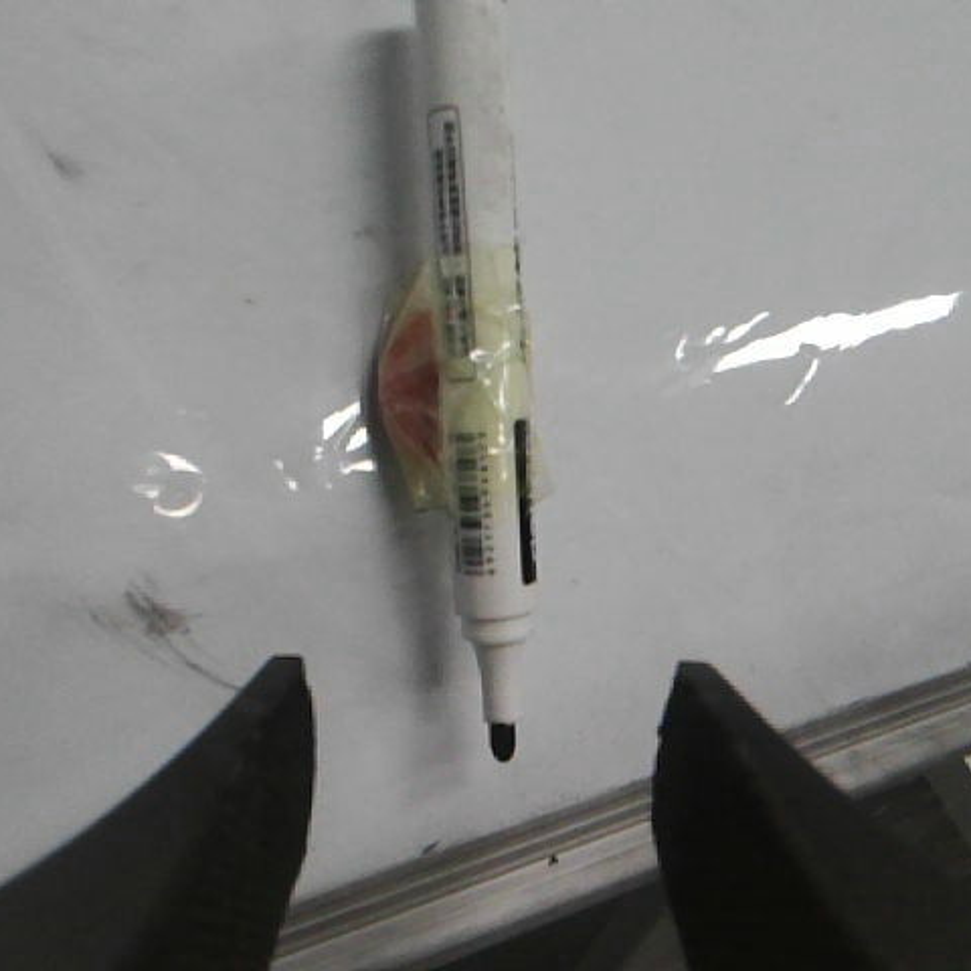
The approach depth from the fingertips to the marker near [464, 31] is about 0.091 meters.
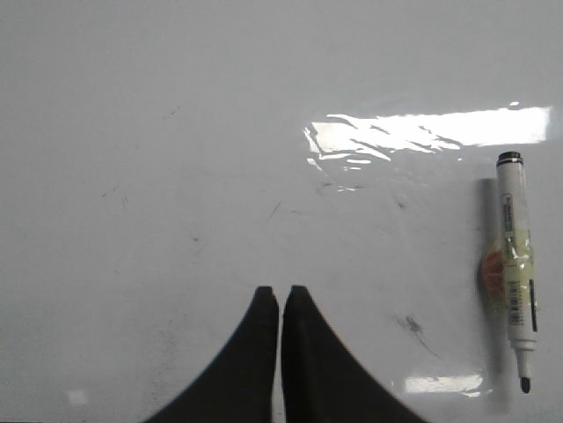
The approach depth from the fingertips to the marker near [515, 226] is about 0.141 meters.
